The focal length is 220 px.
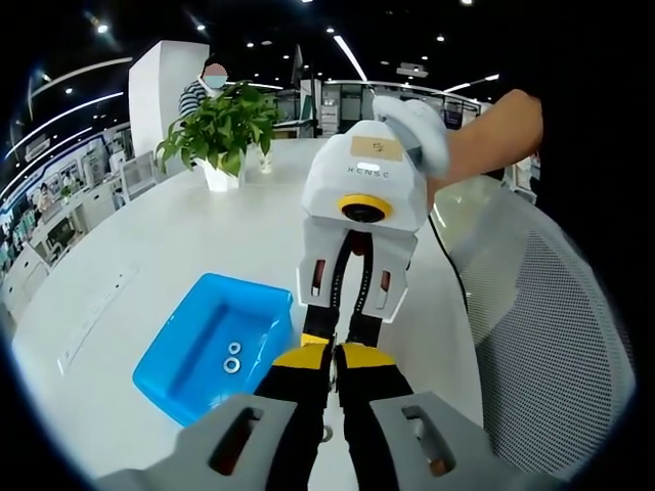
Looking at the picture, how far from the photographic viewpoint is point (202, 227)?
1.406 ft

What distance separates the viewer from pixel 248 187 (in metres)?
0.625

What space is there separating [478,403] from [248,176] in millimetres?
867

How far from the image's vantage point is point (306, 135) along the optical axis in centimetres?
212.0

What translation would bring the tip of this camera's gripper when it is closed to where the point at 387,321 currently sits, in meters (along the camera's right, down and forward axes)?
(0.036, -0.005, 0.027)

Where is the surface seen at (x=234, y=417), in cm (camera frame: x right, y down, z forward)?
(-2.8, 5.0, 4.3)

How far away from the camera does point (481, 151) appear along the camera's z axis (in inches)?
6.98

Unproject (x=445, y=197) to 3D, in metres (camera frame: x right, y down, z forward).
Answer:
(1.611, -0.680, 2.691)

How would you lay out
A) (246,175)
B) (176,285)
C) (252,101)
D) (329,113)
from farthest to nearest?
1. (329,113)
2. (246,175)
3. (252,101)
4. (176,285)

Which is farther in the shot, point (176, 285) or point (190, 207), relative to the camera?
point (190, 207)

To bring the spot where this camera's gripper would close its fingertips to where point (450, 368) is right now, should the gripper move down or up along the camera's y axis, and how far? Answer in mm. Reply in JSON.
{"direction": "down", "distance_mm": 75}

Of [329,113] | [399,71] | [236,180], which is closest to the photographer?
[236,180]

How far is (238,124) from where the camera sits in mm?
475

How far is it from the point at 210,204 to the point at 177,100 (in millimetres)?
2900

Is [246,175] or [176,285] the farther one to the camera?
[246,175]

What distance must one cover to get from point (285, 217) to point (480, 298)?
403 mm

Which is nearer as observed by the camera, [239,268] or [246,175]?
[239,268]

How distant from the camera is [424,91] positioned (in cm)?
436.9

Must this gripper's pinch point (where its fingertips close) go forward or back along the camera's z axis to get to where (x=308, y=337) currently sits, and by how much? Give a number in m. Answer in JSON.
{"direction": "forward", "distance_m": 0.027}

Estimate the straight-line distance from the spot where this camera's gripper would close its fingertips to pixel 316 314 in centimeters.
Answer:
3.6

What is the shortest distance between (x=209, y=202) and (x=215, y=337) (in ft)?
1.532

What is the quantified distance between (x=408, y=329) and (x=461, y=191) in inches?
138.79

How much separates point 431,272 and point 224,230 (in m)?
0.401

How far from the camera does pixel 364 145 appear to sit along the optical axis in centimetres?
9.6

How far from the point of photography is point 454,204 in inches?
99.58

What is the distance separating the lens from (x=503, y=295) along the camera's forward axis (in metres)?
0.222

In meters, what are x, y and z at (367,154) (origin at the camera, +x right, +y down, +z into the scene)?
(0.017, -0.042, 0.093)
